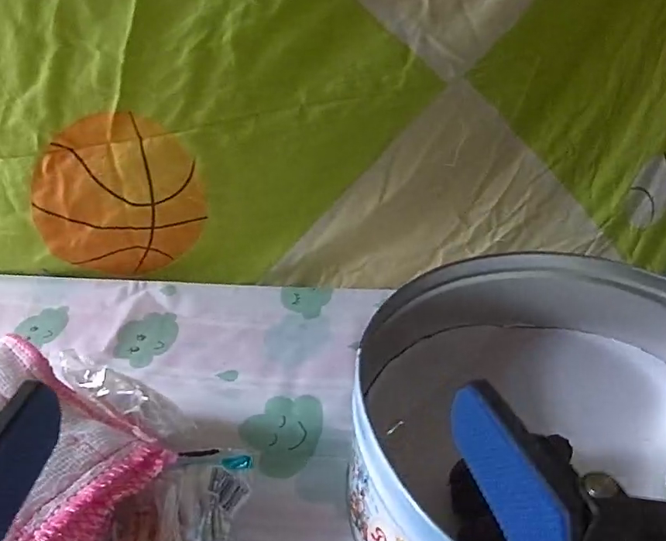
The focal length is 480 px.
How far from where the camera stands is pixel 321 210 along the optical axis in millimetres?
361

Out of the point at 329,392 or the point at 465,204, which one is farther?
the point at 465,204

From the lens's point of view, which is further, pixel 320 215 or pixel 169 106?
pixel 320 215

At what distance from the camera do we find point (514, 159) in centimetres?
35.3

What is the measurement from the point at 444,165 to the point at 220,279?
20.4 centimetres

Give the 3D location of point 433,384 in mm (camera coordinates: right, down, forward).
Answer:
(61, 67, 273)

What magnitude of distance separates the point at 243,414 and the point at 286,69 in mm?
217

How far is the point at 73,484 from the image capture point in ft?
0.462

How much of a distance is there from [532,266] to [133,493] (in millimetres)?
275

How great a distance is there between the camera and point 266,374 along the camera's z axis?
29.1 cm

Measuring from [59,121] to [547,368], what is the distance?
0.381 metres

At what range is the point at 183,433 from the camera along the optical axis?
0.197 m

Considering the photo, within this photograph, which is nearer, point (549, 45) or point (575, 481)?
point (575, 481)

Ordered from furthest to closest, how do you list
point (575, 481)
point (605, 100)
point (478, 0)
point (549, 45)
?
point (605, 100)
point (549, 45)
point (478, 0)
point (575, 481)

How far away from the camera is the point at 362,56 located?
0.950 feet

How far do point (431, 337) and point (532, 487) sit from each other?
22.3 cm

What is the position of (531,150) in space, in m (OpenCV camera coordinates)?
(0.163, -0.093, 0.350)

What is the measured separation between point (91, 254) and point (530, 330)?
351 millimetres

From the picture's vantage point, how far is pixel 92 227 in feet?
1.110

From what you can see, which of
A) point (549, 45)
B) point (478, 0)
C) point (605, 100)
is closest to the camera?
point (478, 0)

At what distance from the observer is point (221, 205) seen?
34.3cm

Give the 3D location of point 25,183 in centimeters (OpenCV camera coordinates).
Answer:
(-23.8, -6.8, 30.9)

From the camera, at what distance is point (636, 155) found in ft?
1.131
